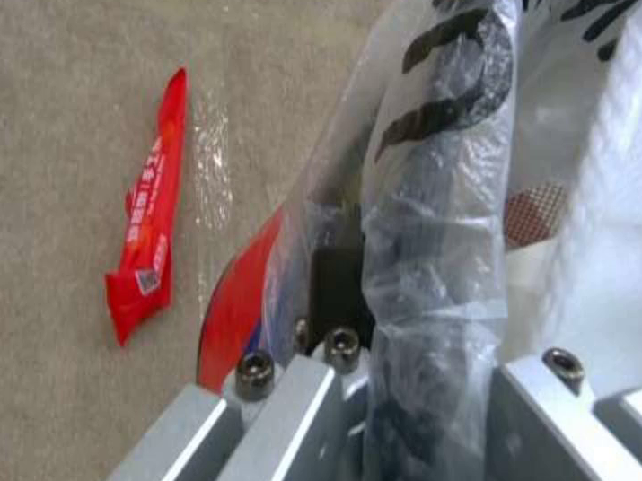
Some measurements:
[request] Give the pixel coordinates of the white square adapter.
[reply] This photo doesn't show any white square adapter.
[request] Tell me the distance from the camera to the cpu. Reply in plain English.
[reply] The camera can't see the cpu from here.
[request] Give the pixel coordinates of a red wrapper.
[reply] 146,211
